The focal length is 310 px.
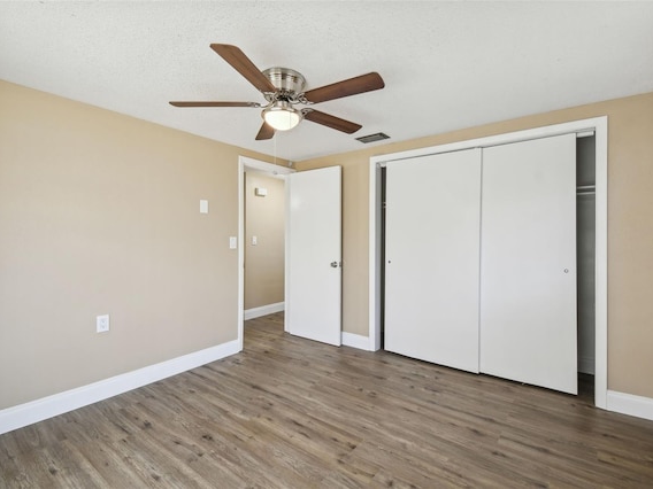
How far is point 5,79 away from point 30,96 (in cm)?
14

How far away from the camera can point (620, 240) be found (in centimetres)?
224

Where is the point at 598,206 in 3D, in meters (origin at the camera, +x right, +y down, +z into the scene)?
(2.04, -0.29, 2.30)

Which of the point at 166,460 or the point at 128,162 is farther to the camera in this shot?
the point at 128,162

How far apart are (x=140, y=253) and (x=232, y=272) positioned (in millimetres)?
975

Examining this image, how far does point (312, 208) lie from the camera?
392cm

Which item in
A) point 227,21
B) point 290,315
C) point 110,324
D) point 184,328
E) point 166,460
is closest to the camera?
point 227,21

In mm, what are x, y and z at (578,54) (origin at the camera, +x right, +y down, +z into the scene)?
(1422, -1071, 1725)

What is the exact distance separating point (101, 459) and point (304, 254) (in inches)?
105

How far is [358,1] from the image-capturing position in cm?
137

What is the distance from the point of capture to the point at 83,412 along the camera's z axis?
7.50 feet

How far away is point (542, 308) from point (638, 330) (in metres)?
0.58

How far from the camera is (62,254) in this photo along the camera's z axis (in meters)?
2.28

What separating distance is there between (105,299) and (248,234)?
2562mm

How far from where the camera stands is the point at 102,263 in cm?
248

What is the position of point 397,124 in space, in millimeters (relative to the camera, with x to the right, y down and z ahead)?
(645, -1094, 2802)

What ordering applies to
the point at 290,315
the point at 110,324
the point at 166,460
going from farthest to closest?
the point at 290,315 → the point at 110,324 → the point at 166,460

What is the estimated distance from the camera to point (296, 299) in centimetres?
408

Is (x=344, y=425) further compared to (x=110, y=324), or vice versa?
(x=110, y=324)

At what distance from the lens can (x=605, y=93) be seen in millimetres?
2183

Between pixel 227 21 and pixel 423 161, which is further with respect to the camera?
pixel 423 161

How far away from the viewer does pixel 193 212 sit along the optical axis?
309 centimetres

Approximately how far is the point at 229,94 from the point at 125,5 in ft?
2.75
